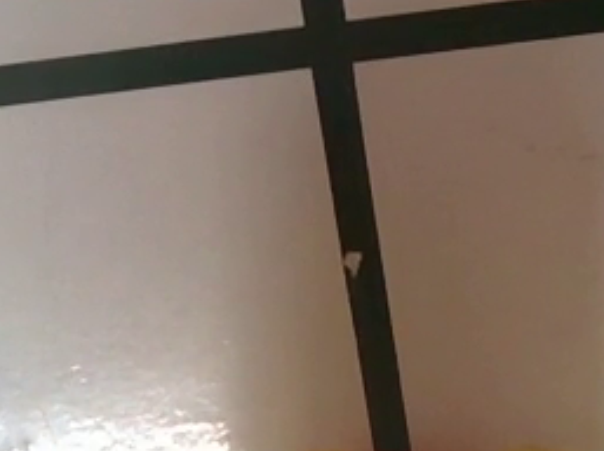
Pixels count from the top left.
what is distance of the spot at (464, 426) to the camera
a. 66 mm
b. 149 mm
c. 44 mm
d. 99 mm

d

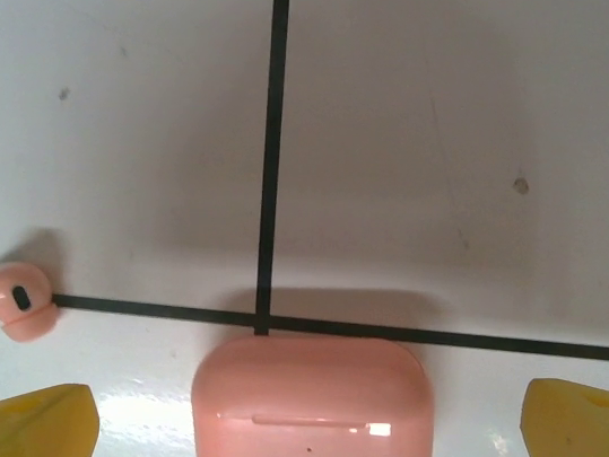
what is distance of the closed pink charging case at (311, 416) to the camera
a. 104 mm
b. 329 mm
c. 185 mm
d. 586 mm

a

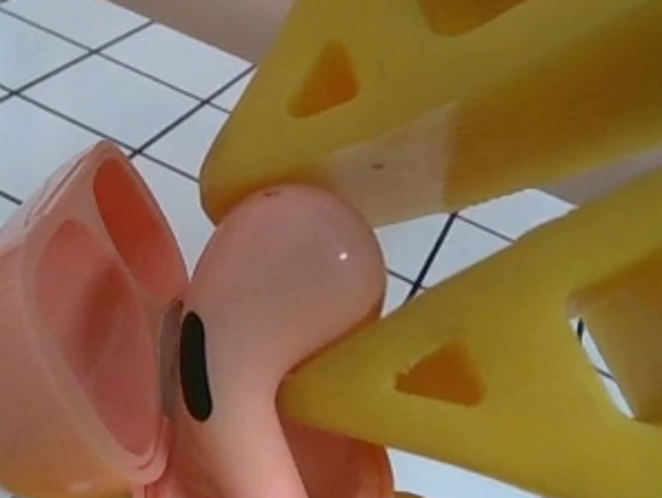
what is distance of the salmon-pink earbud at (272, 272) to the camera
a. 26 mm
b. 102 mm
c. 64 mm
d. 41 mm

c

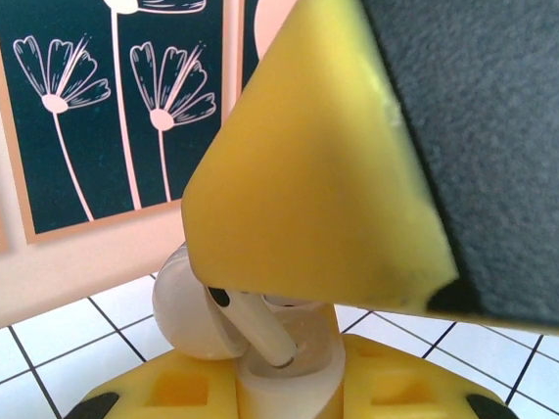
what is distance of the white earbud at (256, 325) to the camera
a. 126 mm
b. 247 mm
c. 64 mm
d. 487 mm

c

